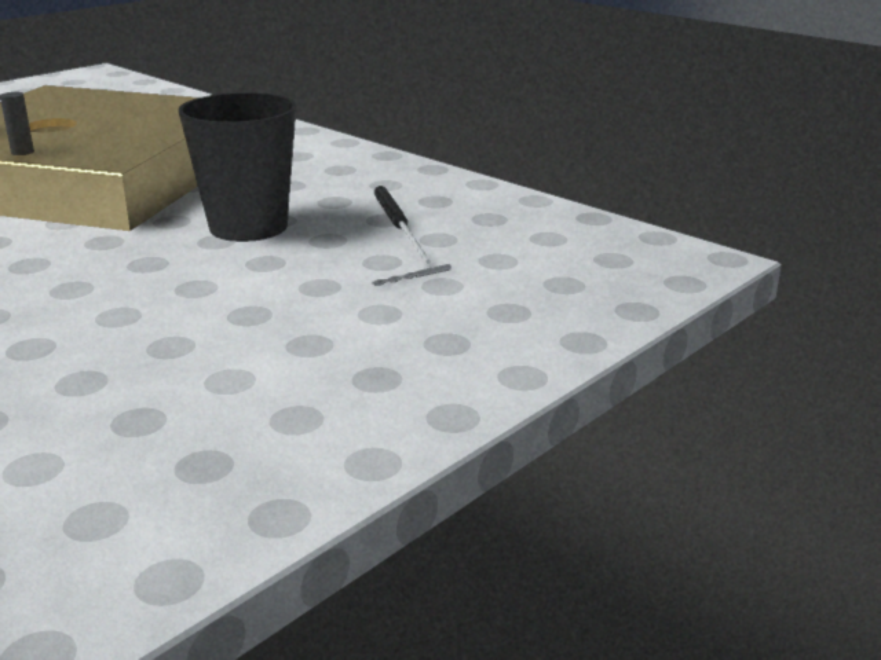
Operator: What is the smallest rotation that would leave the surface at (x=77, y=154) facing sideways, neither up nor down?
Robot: 90°.
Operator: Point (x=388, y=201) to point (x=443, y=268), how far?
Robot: 117 mm.
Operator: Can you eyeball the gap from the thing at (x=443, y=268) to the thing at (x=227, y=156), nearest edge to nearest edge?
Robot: 114 mm.
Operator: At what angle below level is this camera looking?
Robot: 27°.
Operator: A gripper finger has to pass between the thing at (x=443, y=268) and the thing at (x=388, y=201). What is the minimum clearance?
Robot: 5 mm.
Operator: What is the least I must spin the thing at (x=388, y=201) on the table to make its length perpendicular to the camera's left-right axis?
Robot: 16°.
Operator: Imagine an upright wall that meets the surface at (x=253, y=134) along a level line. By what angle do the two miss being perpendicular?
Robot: 82°.
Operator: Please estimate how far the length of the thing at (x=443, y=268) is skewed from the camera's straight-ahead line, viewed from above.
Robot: 61°.
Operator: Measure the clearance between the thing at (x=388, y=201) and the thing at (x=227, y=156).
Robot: 73 mm.
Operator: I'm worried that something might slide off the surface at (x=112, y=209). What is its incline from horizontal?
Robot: 90°.
